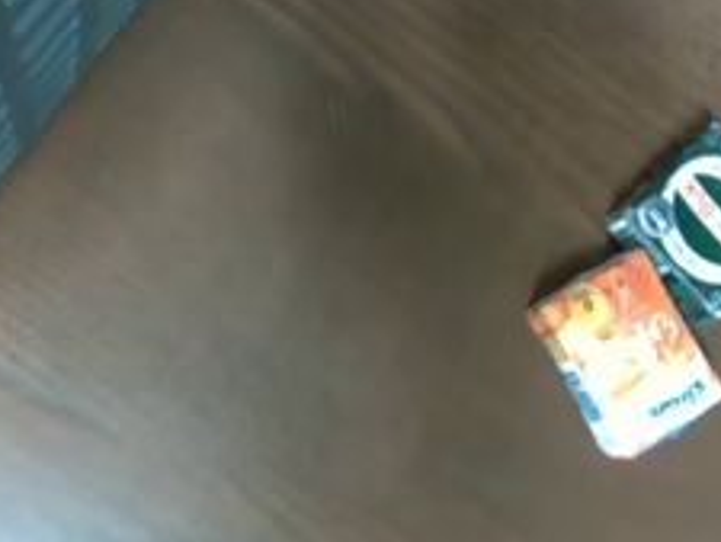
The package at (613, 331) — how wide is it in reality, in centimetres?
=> 5.4 centimetres
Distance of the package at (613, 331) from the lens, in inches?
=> 16.9 inches
